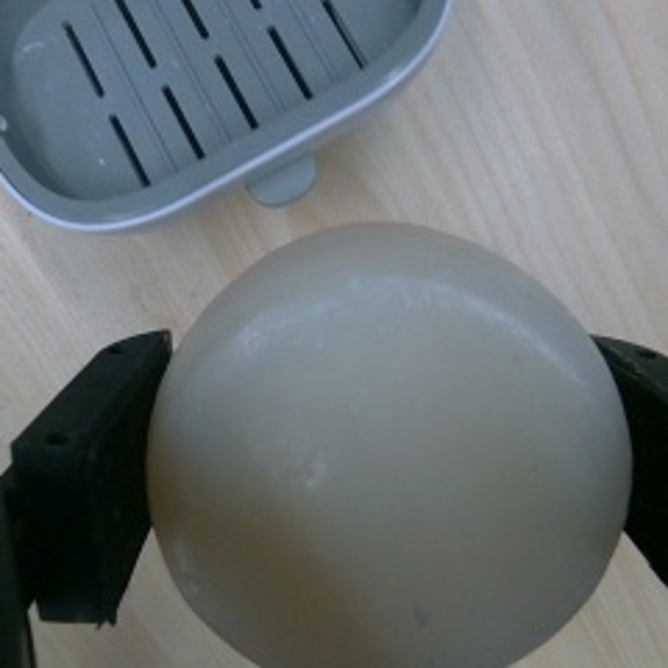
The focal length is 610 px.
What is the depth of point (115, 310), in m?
0.212
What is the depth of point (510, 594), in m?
0.078
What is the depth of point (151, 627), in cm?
24.2
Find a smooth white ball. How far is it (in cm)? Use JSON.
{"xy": [391, 452], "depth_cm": 7.4}
